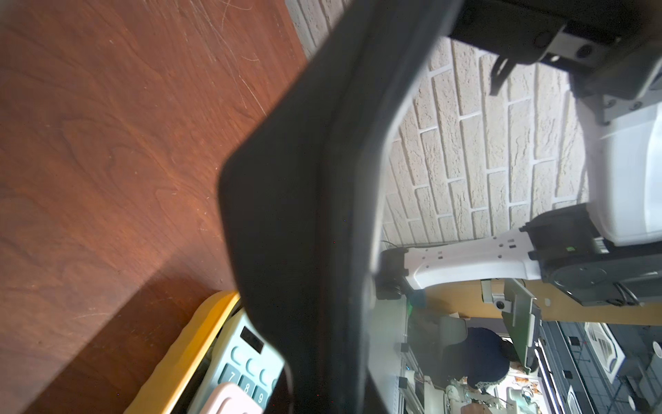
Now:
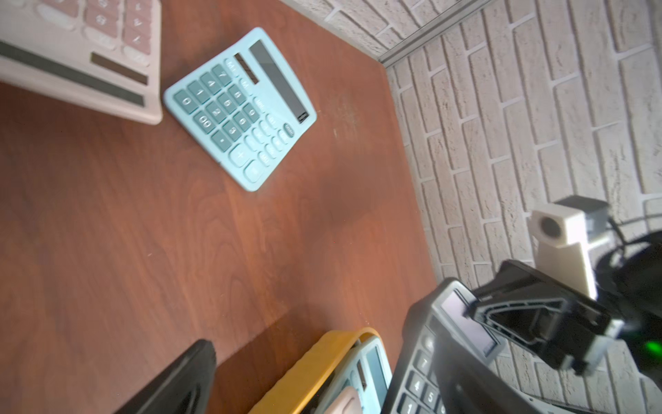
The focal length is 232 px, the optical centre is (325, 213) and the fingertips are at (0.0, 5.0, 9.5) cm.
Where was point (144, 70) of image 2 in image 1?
out of view
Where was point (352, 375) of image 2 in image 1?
[234, 356]
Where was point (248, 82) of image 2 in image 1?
out of view
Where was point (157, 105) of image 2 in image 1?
out of view
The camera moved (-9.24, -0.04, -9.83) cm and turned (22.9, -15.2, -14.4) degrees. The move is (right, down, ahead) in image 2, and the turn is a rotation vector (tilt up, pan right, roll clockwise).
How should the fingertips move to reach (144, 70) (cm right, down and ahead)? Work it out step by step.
In image 1: out of view, so can't triangulate
Estimated depth ≈ 19.0 cm
Right of the camera ≈ -14.9 cm
Down from the camera ≈ -11.0 cm
From the fingertips = (right, down, depth) − fingertips = (-14.9, -11.0, 19.0) − (0.0, 5.0, 9.5) = (-14.9, -16.0, 9.5) cm
Between the fingers? no
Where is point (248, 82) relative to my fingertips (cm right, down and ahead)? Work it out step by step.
In image 1: out of view, so can't triangulate
Estimated depth ≈ 26.5 cm
Right of the camera ≈ -8.8 cm
Down from the camera ≈ -14.0 cm
From the fingertips = (right, down, depth) − fingertips = (-8.8, -14.0, 26.5) − (0.0, 5.0, 9.5) = (-8.8, -19.0, 17.0) cm
Between the fingers? no
